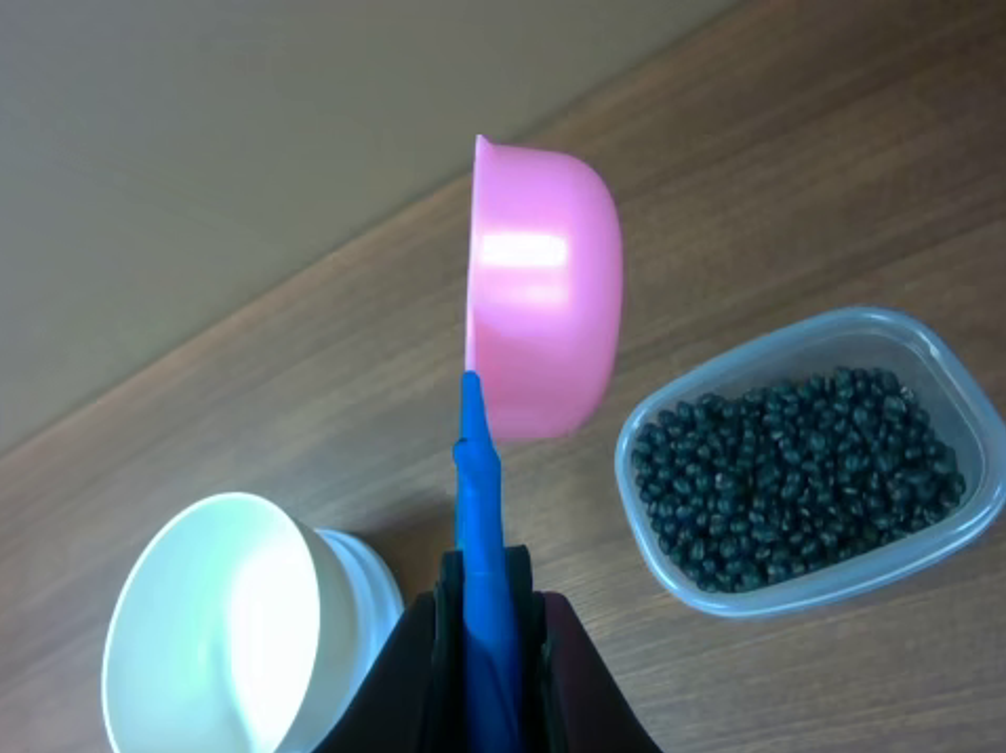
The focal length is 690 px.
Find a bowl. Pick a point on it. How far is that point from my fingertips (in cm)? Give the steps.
Where the fingertips would meet: pixel (492, 627), depth ≈ 9.5 cm
Bowl: pixel (863, 337), depth ≈ 32.4 cm
Ahead = object depth − fingertip depth = 32.4 − 9.5 = 22.9 cm
Right of the fingertips ≈ 17.7 cm
Down from the fingertips ≈ -5.4 cm
Distance = √(ahead² + right² + down²) = √(22.9² + 17.7² + (-5.4)²) = 29.4 cm
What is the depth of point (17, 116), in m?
0.446
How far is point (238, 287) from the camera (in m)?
0.627
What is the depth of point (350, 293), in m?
0.584
